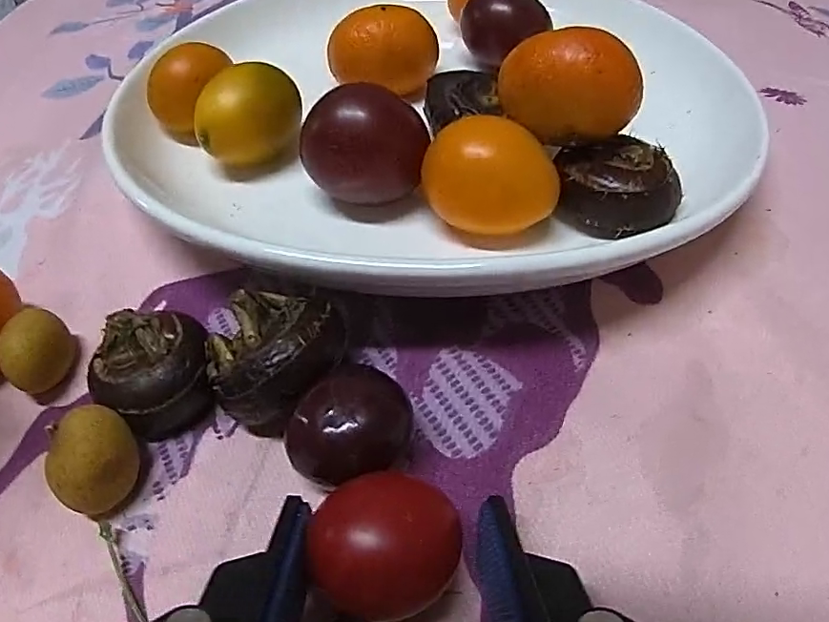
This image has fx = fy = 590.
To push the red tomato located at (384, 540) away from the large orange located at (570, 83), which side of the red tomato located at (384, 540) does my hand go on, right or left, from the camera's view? right
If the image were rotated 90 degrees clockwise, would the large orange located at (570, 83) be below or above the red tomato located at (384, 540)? below
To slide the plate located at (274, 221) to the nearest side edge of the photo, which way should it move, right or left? left
